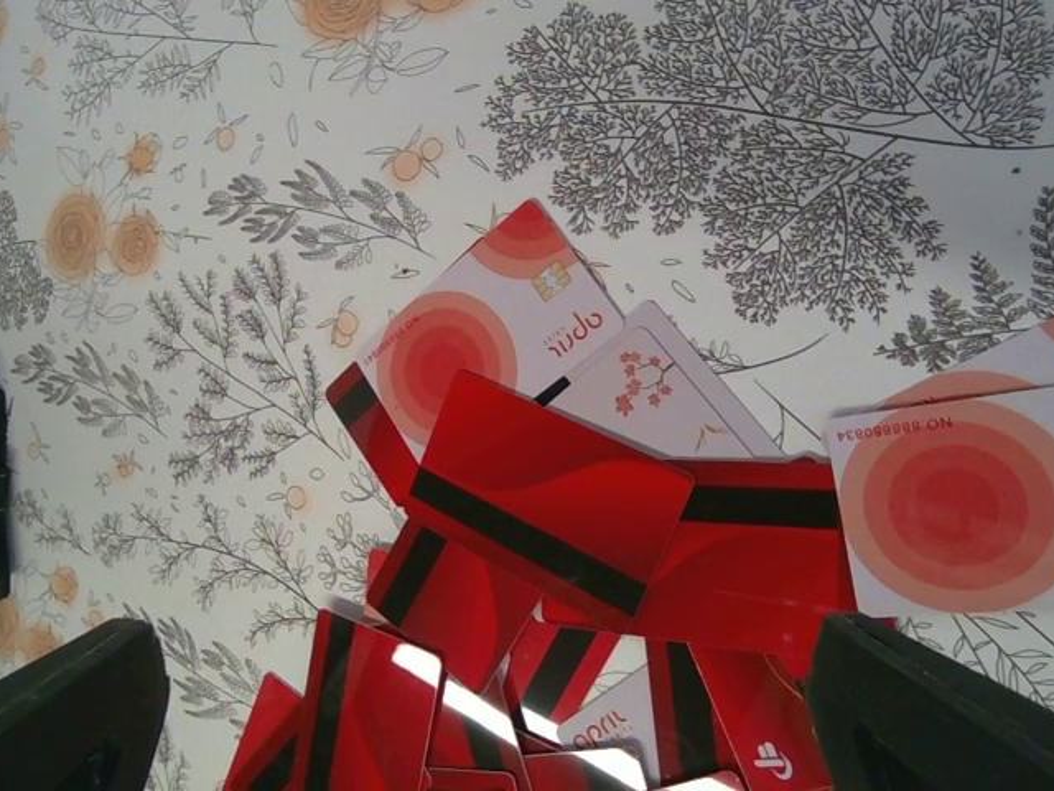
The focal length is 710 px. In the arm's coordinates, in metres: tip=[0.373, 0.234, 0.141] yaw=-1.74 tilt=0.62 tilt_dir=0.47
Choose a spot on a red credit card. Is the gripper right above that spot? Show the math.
Red credit card: pixel (550, 498)
Where the gripper would land: (667, 532)
Offset right in the picture ≈ -0.036 m
Offset up in the picture ≈ 0.009 m
Picture right, in the arm's axes = (cos(yaw), sin(yaw)) = (cos(-1.74), sin(-1.74)) = (-0.168, -0.986)
Picture up, in the arm's axes = (-sin(yaw), cos(yaw)) = (0.986, -0.168)
Move = offset right * picture right + offset up * picture up = -0.036 * (-0.168, -0.986) + 0.009 * (0.986, -0.168) = (0.015, 0.034) m
Target = tip + move = (0.373, 0.234) + (0.015, 0.034) = (0.388, 0.268) m
Length of the move = sqrt(0.015^2 + 0.034^2) = 0.037 m
Lined up (within 0.02 m)? 0.037 >= 0.02, so no
